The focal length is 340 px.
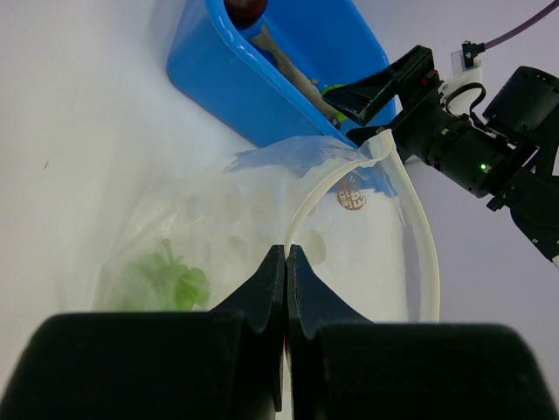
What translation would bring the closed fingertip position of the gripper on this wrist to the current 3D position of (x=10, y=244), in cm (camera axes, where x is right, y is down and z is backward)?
(-19.7, 0.5, -9.3)

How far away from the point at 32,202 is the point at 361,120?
314 millimetres

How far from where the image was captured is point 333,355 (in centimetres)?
3.2

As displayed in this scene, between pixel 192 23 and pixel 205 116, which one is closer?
pixel 192 23

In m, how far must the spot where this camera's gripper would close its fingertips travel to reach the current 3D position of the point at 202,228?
0.227

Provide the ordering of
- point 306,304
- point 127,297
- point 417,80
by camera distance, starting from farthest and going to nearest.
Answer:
point 417,80 > point 127,297 > point 306,304

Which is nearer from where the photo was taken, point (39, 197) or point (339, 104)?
point (39, 197)

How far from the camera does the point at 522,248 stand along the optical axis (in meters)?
0.717

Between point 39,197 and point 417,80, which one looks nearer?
point 39,197

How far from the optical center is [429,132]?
36.0 cm

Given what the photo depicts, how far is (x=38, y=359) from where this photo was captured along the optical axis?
3.2cm

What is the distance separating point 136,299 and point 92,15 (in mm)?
278

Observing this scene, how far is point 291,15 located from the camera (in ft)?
1.855

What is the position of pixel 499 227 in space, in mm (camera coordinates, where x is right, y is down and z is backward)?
(485, 39, -762)

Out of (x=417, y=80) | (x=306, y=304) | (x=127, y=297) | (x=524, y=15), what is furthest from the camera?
(x=524, y=15)

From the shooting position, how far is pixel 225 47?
311 mm

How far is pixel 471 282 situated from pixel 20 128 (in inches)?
32.32

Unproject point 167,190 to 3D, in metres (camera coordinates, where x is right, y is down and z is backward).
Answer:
(-0.121, -0.021, -0.354)

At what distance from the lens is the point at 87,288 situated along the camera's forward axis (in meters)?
0.275

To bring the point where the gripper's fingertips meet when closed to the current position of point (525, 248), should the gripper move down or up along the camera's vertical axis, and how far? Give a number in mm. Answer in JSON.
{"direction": "down", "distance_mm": 62}

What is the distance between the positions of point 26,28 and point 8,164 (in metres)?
0.122

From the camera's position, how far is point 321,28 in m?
0.587

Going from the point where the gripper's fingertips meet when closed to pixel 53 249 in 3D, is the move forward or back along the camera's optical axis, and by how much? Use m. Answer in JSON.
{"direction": "forward", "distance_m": 0.113}

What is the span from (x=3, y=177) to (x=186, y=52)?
20.0 cm

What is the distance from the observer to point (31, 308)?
24.4 cm

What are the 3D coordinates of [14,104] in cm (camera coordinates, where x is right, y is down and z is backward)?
(-21.0, -8.3, -26.3)
